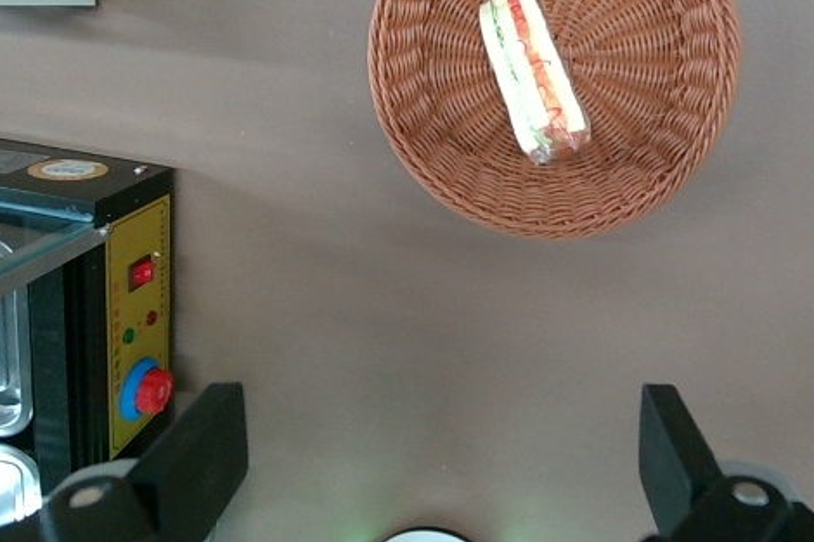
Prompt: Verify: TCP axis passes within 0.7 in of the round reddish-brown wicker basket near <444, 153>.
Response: No.

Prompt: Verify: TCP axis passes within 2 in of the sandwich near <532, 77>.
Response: No.

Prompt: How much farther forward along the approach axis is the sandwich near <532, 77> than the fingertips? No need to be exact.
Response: Looks like 35 cm.

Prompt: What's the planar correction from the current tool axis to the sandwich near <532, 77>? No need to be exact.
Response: It's 4 cm to the right and 7 cm up in the gripper's frame.

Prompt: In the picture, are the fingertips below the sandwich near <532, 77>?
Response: Yes.

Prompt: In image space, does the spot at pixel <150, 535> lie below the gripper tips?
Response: Yes.

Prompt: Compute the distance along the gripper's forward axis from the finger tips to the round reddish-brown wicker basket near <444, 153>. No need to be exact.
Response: I'd say 43 cm.

